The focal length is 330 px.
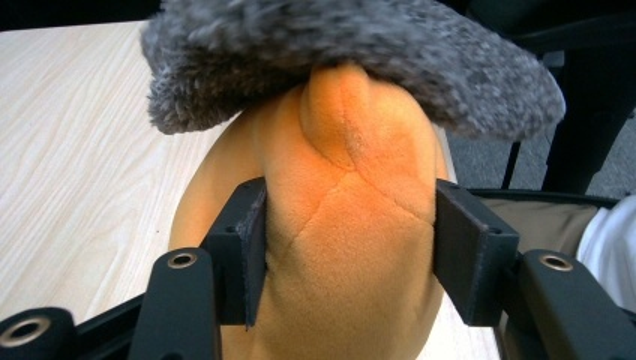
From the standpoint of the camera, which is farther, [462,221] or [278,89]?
[278,89]

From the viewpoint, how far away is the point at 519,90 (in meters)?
0.11

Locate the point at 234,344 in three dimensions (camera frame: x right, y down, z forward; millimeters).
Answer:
(-23, 46, 90)

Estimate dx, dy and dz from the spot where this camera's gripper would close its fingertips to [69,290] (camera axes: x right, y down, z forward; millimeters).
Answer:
(-166, 62, 90)

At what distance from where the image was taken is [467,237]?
2.88 inches

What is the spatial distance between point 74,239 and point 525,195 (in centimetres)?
49.0

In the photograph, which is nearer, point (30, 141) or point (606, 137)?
point (30, 141)

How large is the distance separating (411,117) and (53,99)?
407mm

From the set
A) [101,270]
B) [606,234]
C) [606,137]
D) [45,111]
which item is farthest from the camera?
[606,137]

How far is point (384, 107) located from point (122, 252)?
0.21 m

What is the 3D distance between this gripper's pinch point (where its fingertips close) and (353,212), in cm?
3.4

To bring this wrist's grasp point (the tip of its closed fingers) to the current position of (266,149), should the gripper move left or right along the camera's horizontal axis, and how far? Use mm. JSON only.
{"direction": "left", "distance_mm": 24}

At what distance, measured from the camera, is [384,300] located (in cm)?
8.2

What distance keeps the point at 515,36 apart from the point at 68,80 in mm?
453

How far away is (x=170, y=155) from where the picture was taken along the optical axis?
10.68 inches

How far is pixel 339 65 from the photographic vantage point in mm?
80

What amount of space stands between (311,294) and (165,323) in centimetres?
3.8

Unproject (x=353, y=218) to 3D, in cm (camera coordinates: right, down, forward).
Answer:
(0.9, 0.9, 8.0)

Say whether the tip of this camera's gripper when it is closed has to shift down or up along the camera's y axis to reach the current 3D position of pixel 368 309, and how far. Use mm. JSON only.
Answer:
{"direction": "down", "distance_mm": 25}

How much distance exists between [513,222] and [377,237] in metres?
0.30

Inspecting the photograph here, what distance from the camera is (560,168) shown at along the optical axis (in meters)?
0.44

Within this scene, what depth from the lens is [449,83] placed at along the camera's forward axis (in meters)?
0.09

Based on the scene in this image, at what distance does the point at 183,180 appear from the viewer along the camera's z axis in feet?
0.82

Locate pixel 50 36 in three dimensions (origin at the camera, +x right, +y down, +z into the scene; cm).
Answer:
(-36.6, -19.6, 44.2)

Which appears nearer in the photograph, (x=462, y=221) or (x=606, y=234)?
(x=462, y=221)

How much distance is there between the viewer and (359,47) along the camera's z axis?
79 mm

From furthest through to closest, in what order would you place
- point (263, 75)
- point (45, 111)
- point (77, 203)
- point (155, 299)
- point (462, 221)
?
point (45, 111) → point (77, 203) → point (263, 75) → point (462, 221) → point (155, 299)
